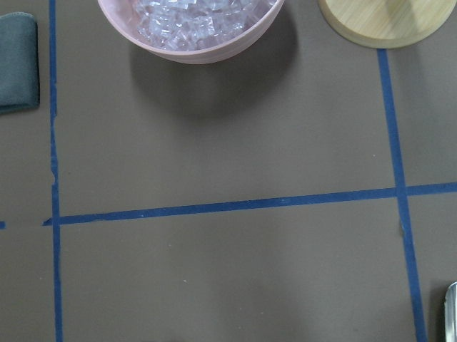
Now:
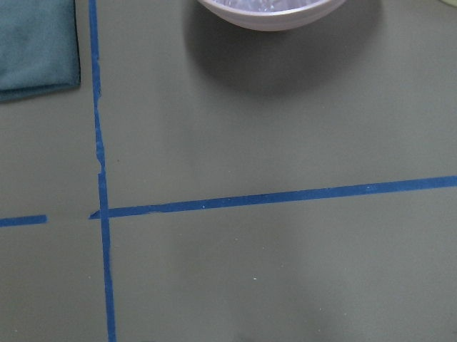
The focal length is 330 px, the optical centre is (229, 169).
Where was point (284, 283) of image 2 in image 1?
[210, 285]
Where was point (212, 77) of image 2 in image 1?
[153, 101]
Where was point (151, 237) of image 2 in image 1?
[96, 242]
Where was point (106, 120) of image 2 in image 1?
[60, 137]
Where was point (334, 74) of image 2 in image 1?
[257, 101]
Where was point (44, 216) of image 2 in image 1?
[3, 222]
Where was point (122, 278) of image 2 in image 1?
[69, 279]
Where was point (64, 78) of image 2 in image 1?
[24, 99]
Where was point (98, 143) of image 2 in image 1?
[52, 157]
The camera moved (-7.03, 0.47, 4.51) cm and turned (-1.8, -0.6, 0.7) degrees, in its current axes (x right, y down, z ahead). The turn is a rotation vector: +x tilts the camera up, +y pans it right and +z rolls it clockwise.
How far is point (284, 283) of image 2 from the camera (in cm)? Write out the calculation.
Same point in image 1: (210, 285)
Lens distortion: small
Without the rotation = (210, 285) rotated by (1.8, 0.6, -0.7) degrees = (215, 274)
Disparity in x = 215 - 284 = -69 px
Pixels from centre = 215 - 229 = -14 px
Depth = (focal length · move right - pixels from centre · move ahead) / disparity = (330 · (-7.03) - (-14) · 4.51) / (-69) = (-2319.9 - (-63.14)) / (-69) = -2256.76 / (-69) = 32.7 cm
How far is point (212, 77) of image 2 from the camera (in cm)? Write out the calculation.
Same point in image 1: (153, 101)
Lens distortion: small
Without the rotation = (153, 101) rotated by (1.8, 0.6, -0.7) degrees = (155, 91)
Disparity in x = 155 - 212 = -57 px
Pixels from centre = 155 - 229 = -74 px
Depth = (focal length · move right - pixels from centre · move ahead) / disparity = (330 · (-7.03) - (-74) · 4.51) / (-57) = (-2319.9 - (-333.74)) / (-57) = -1986.16 / (-57) = 34.8 cm
